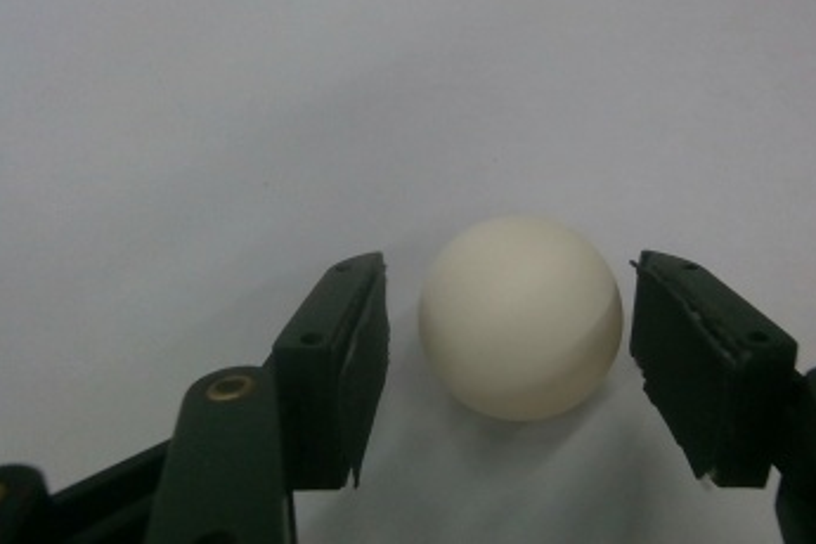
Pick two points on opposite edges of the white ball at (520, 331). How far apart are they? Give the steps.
Real size: about 3.8 cm
Endpoints: (520, 218), (520, 419)
Apparent size = 419 - 218 = 201 px
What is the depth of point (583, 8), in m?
0.17
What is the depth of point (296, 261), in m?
0.13
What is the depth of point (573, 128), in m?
0.15
